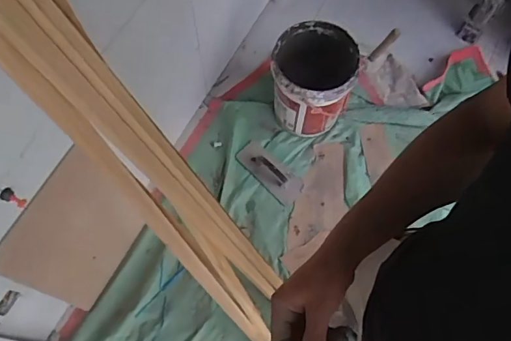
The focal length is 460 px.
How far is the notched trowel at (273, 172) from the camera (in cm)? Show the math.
Endpoints: (243, 147), (297, 197)
Actual size ≈ 29.2 cm
Apparent size = sqrt((297 - 243)^2 + (197 - 147)^2) = 74 px
Depth = focal length * actual size / apparent size = 460 * 29.2 / 74 = 181.5 cm
